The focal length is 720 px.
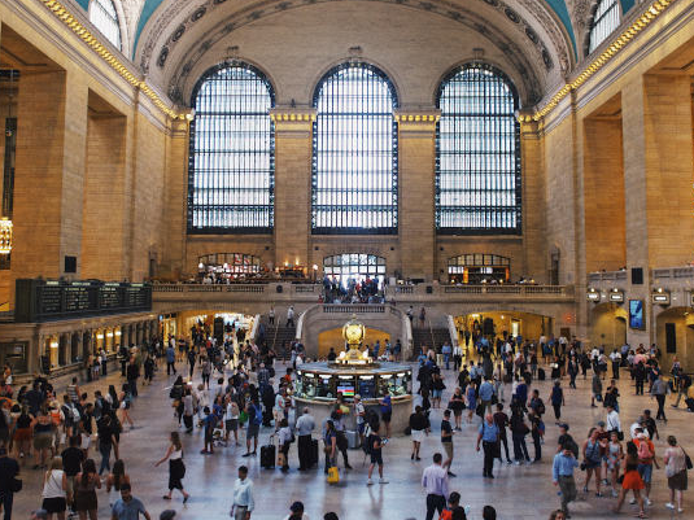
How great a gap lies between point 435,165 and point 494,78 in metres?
6.57

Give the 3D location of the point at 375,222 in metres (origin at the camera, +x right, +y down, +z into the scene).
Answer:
(1.74, -2.32, 43.94)

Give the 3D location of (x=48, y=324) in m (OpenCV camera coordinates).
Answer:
(-8.45, 1.82, 20.64)

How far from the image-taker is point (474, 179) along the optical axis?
4389 cm

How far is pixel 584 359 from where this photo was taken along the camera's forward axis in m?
26.0

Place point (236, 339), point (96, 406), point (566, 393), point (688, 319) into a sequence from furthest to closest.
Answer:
point (236, 339) > point (688, 319) > point (566, 393) > point (96, 406)

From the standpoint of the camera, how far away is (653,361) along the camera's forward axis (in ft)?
71.3

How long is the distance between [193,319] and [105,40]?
1709 cm

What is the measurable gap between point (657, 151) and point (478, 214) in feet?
56.1

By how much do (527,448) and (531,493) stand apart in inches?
126

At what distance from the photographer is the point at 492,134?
43836 millimetres

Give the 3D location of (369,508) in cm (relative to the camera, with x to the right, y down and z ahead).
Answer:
(31, 349, 1043)

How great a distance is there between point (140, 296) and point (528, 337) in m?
20.4

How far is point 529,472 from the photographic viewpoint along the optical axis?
495 inches

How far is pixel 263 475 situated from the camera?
1225 centimetres

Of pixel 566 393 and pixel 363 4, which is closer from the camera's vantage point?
pixel 566 393

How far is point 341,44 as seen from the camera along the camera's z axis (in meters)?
43.2

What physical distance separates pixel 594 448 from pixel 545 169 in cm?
3273

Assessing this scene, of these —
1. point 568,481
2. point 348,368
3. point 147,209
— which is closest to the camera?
point 568,481

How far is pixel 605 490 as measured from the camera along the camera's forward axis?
1149cm

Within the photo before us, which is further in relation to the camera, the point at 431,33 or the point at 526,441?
the point at 431,33

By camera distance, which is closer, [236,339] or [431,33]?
[236,339]

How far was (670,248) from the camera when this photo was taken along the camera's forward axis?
2733cm
